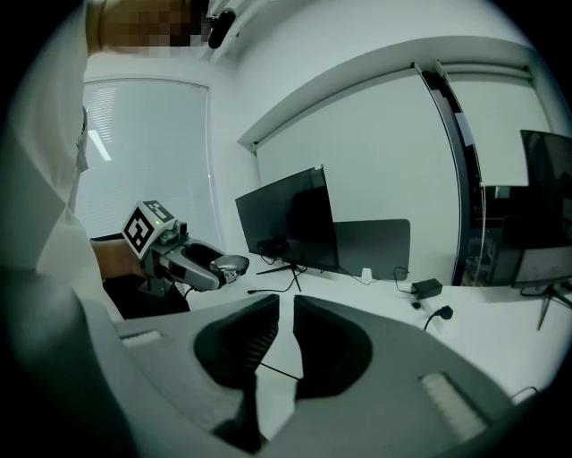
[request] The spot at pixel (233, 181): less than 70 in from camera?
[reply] yes
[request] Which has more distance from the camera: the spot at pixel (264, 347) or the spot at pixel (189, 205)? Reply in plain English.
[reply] Checking the spot at pixel (189, 205) against the spot at pixel (264, 347), the farther from the camera turns out to be the spot at pixel (189, 205).
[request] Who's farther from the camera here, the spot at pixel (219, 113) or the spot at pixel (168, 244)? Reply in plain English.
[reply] Between the spot at pixel (219, 113) and the spot at pixel (168, 244), the more distant from the lens is the spot at pixel (219, 113).
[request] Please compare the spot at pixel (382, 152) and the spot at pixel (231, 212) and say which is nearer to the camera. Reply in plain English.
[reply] Between the spot at pixel (382, 152) and the spot at pixel (231, 212), the one that comes first in depth is the spot at pixel (382, 152).
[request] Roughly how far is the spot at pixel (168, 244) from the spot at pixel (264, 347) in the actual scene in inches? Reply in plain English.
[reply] Taking depth into account, the spot at pixel (168, 244) and the spot at pixel (264, 347) are 8 in apart.
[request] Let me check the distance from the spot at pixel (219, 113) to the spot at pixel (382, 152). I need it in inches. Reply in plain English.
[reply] distance from the spot at pixel (219, 113) to the spot at pixel (382, 152) is roughly 51 in
